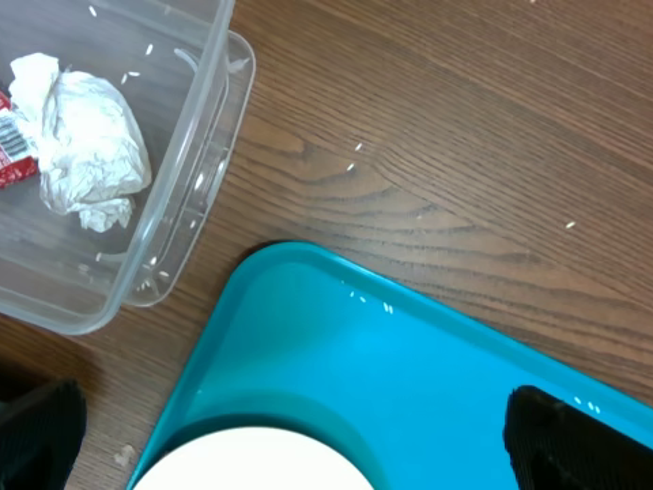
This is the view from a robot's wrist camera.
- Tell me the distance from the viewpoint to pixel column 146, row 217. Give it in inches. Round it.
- 8 inches or so.
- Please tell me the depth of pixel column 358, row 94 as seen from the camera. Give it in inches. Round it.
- Around 12 inches.
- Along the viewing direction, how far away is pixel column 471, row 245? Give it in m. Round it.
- Close to 0.32 metres.
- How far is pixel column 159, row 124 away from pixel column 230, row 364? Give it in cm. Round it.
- My estimate is 17 centimetres.
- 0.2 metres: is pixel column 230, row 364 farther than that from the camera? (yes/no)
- yes
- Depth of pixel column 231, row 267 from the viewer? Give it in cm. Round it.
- Its depth is about 30 centimetres.
